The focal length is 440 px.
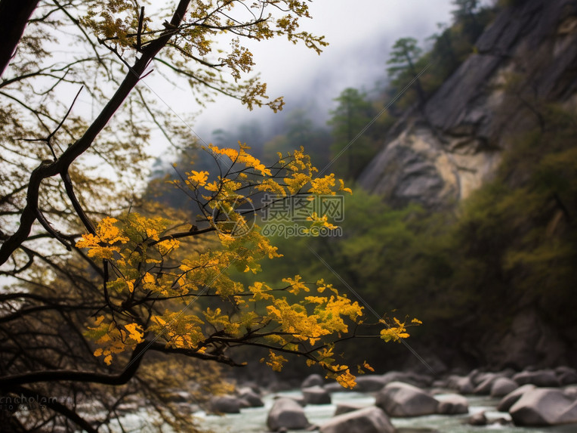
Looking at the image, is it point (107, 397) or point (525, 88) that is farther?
point (525, 88)

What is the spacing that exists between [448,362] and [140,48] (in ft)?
66.2

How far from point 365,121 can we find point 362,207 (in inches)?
461

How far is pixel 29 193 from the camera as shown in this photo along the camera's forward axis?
6.75ft

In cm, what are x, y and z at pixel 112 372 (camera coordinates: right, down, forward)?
(-190, 169, 476)

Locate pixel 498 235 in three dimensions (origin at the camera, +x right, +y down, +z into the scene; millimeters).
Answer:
(8675, 778, 18496)

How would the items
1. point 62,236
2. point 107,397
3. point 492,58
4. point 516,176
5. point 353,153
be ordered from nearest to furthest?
point 62,236, point 107,397, point 516,176, point 492,58, point 353,153

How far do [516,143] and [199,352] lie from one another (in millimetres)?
19814

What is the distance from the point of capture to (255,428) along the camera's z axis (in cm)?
967

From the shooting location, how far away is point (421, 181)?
24.6 metres

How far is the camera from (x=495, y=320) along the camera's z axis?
18.1m

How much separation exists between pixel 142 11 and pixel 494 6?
34.5 m

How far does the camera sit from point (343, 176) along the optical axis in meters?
30.5

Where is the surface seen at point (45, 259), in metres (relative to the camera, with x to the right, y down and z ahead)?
(-1.98, 0.35, 3.56)

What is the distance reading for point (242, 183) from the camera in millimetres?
1956

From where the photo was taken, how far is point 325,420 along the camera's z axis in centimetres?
1004

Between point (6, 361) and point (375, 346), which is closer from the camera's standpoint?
point (6, 361)

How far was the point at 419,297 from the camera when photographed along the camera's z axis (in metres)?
19.3

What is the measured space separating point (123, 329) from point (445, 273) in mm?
19204

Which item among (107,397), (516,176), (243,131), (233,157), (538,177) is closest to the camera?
(233,157)

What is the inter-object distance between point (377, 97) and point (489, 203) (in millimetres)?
28618

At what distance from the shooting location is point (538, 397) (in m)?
8.36

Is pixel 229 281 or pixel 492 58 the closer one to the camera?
pixel 229 281
